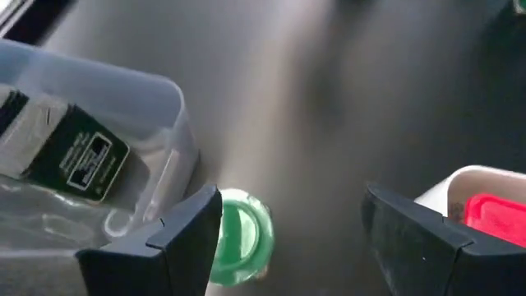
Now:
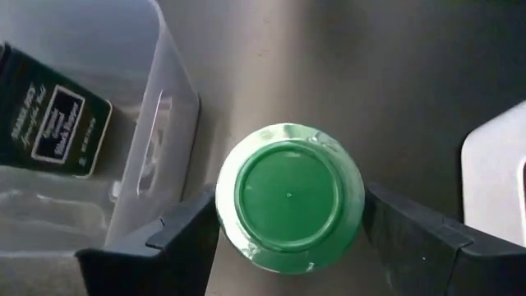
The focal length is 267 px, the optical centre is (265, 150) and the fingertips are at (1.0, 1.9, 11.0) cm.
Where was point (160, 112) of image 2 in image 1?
[170, 163]
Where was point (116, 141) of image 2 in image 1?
[125, 176]
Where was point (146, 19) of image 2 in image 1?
[170, 97]
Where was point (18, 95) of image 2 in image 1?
[71, 139]
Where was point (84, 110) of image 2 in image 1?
[109, 151]
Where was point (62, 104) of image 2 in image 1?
[96, 146]
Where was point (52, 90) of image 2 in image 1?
[92, 135]
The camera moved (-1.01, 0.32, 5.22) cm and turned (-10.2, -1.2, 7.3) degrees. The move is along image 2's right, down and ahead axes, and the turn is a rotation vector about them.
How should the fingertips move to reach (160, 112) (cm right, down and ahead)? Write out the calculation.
In image 1: (170, 163)
Lens distortion: small
Without the rotation = (170, 163) rotated by (10.2, 1.2, -7.3) degrees = (175, 127)
Disparity in x = 175 - 160 = 15 px
Pixels from centre = 175 - 265 = -90 px
Depth = (focal length * move right - pixels from centre * move ahead) / disparity = (267 * (-1.01) - (-90) * 5.22) / 15 = (-269.67 - (-469.8)) / 15 = 200.13 / 15 = 13.3 cm
Right of the camera = (x - centre x) * depth / focal length = (160 - 265) * 13.3 / 267 = -5.2 cm
Down from the camera = (y - centre y) * depth / focal length = (112 - 150) * 13.3 / 267 = -1.9 cm
From the fingertips = (right, down, depth) - fingertips = (-5.2, -1.9, 13.3) - (1.0, 1.9, 11.0) = (-6.2, -3.8, 2.3) cm
Would closing now pinch that exact spot? no
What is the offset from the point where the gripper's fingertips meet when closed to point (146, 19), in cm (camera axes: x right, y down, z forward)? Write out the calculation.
In image 1: (170, 97)
Lens distortion: small
Without the rotation = (170, 97) rotated by (10.2, 1.2, -7.3) degrees = (162, 59)
Disparity in y = 59 - 19 = 40 px
Pixels from centre = 59 - 150 = -91 px
Depth = (focal length * move down - pixels from centre * move ahead) / disparity = (267 * 0.32 - (-91) * 5.22) / 40 = (85.44 - (-475.02)) / 40 = 560.46 / 40 = 14.0 cm
Right of the camera = (x - centre x) * depth / focal length = (146 - 265) * 14.0 / 267 = -6.2 cm
Down from the camera = (y - centre y) * depth / focal length = (19 - 150) * 14.0 / 267 = -6.9 cm
From the fingertips = (right, down, depth) - fingertips = (-6.2, -6.9, 14.0) - (1.0, 1.9, 11.0) = (-7.2, -8.8, 3.0) cm
Would closing now pinch that exact spot? no
